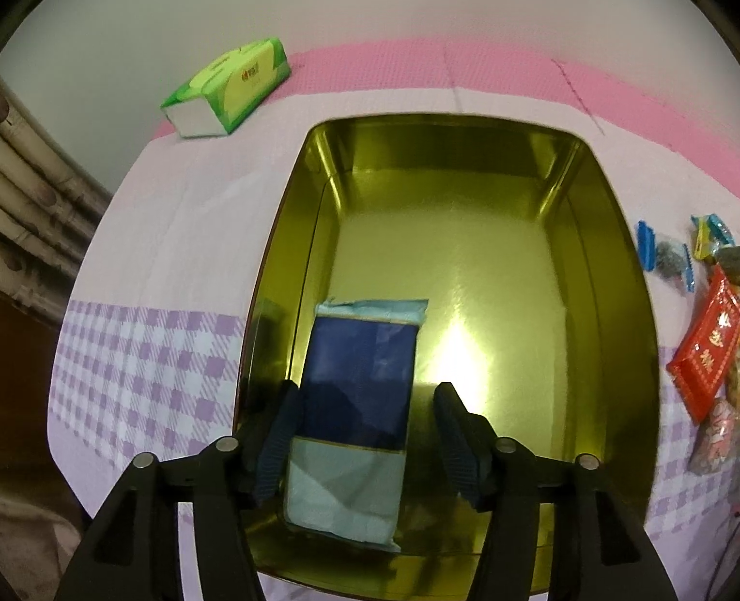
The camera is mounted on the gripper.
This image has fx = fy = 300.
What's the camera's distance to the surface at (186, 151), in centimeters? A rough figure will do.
26cm
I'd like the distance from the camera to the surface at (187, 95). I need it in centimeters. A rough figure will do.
21cm
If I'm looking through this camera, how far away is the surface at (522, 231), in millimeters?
165mm
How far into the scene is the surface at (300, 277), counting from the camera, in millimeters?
159mm
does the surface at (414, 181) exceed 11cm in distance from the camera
yes
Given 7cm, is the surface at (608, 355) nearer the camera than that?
no
